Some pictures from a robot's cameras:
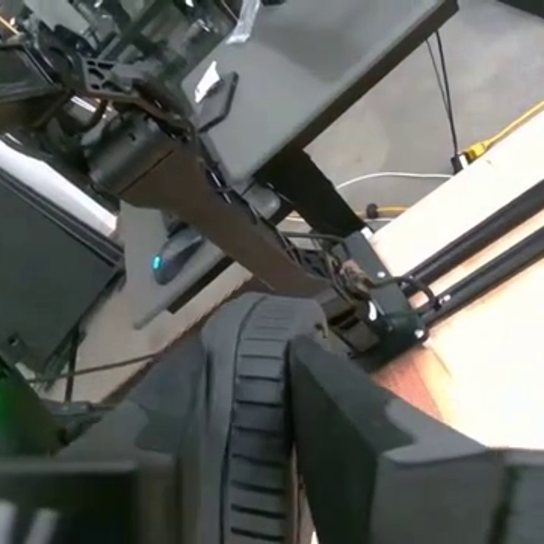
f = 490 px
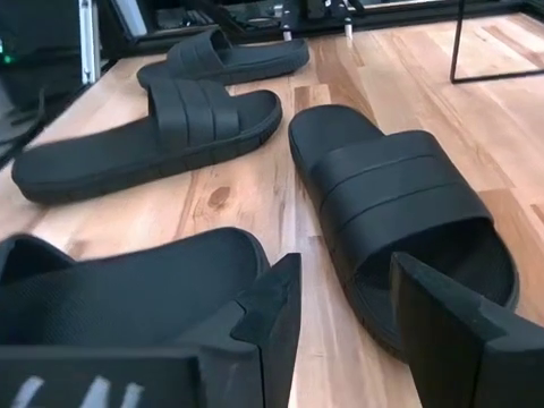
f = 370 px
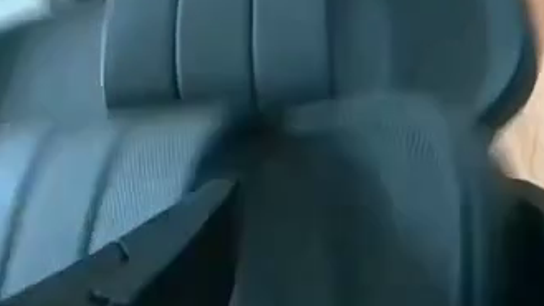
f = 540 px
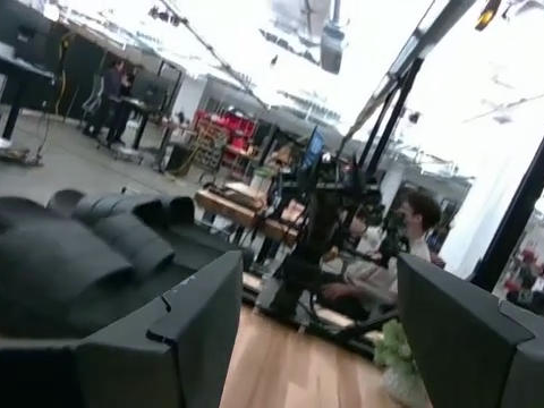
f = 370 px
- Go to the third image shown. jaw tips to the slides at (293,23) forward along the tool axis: 54 millimeters.
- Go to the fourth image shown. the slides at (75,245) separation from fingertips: 243 millimeters.
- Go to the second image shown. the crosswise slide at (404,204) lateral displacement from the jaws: 39 millimeters to the right.
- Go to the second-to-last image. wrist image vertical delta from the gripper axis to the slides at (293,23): 26 millimeters up.
